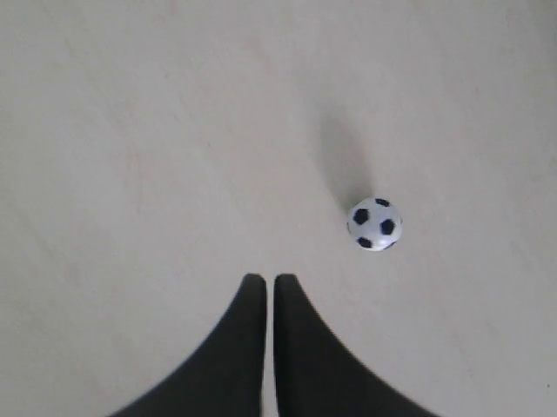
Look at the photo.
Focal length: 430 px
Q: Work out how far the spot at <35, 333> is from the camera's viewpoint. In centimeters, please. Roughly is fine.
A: Approximately 27 centimeters.
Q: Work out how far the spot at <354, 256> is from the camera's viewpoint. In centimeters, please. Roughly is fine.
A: Approximately 30 centimeters.
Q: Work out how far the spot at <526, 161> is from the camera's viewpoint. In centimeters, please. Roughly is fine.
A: Approximately 32 centimeters.
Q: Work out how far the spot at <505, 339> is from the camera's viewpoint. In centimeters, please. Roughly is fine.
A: Approximately 33 centimeters.
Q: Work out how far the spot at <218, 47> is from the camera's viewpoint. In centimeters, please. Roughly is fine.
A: Approximately 27 centimeters.
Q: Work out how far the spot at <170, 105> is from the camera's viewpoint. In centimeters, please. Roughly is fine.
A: Approximately 26 centimeters.
